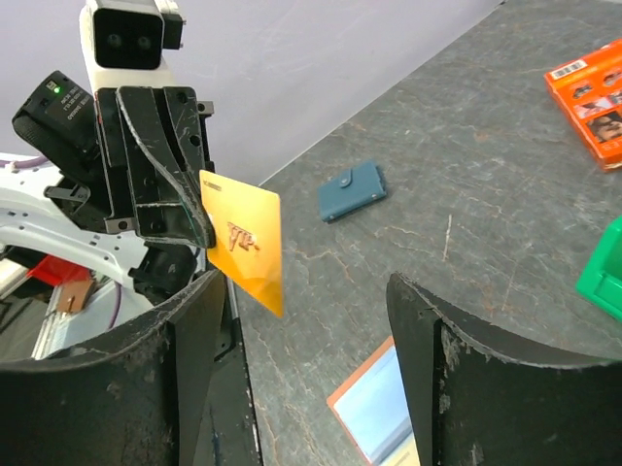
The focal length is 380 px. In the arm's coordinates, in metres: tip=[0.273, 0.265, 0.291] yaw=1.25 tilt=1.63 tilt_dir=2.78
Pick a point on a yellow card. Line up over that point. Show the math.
Yellow card: pixel (243, 211)
Going straight down, the gripper lands at: (467, 445)
Error right in the picture ≈ -0.022 m
Error up in the picture ≈ 0.037 m
Picture right, in the arm's axes = (cos(yaw), sin(yaw)) = (cos(1.25), sin(1.25)) = (0.315, 0.949)
Picture up, in the arm's axes = (-sin(yaw), cos(yaw)) = (-0.949, 0.315)
Move = error right · picture right + error up · picture up = -0.022 · (0.315, 0.949) + 0.037 · (-0.949, 0.315) = (-0.042, -0.009) m
New position = tip + move = (0.273, 0.265) + (-0.042, -0.009) = (0.231, 0.256) m
Distance to move = √((-0.042)² + (-0.009)²) = 0.043 m
Lined up before moving (within 0.02 m)? 0.043 ≥ 0.02, so no
